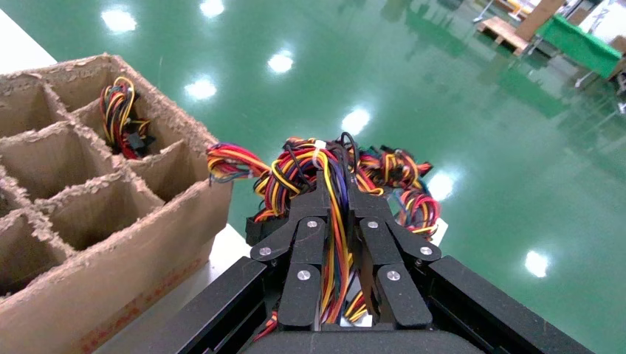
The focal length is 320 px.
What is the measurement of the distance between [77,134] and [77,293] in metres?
0.206

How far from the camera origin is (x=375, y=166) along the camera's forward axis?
371 millimetres

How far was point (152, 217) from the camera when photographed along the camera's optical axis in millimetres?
330

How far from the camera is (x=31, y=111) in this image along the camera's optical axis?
41.4 centimetres

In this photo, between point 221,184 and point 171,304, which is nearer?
point 221,184

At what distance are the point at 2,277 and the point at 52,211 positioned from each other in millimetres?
99

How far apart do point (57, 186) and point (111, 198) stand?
107 mm

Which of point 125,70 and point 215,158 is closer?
point 215,158

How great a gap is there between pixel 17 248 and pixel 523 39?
17.758 feet

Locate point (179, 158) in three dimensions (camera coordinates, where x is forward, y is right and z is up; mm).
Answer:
(446, -189, 30)

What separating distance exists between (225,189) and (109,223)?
159 mm

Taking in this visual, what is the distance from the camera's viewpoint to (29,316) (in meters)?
0.268

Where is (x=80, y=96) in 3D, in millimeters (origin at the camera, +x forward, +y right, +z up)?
(450, -332, 119)

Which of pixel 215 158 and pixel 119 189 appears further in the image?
pixel 119 189

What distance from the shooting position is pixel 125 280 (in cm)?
35.4

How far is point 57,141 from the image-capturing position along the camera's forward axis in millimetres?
387

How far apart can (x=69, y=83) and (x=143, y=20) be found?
213.8 cm

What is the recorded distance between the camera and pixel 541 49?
4550 millimetres

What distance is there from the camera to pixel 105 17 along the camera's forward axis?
2.035m

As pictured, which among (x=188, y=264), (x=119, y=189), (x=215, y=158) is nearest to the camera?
(x=215, y=158)

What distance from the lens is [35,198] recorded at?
16.24 inches

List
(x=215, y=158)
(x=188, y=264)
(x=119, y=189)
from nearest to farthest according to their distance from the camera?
(x=215, y=158)
(x=119, y=189)
(x=188, y=264)

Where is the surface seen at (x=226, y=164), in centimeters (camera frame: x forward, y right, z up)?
(34.1, -9.4, 1.7)
